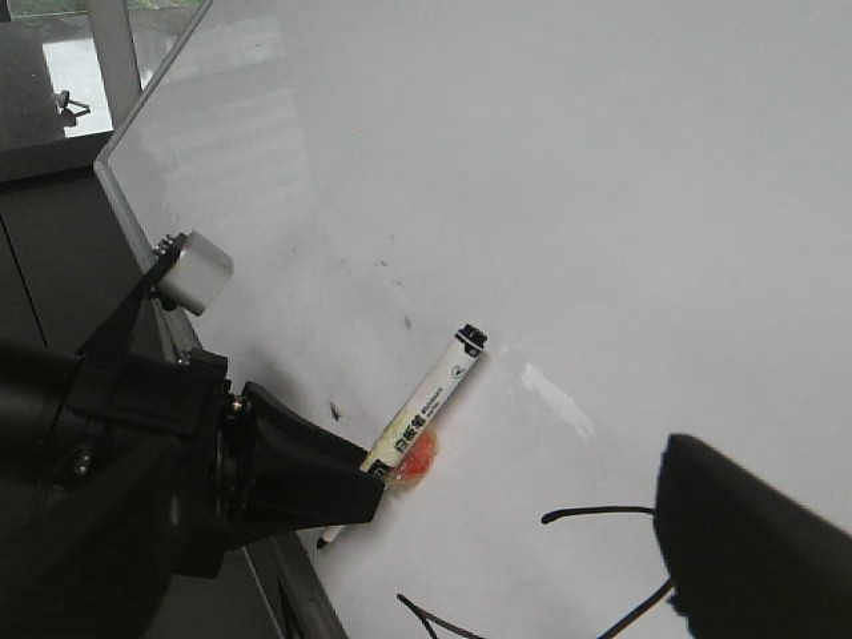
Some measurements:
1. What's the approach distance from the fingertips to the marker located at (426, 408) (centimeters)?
17.7 centimeters
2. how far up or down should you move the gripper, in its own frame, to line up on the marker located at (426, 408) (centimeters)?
down: 8.5 centimeters
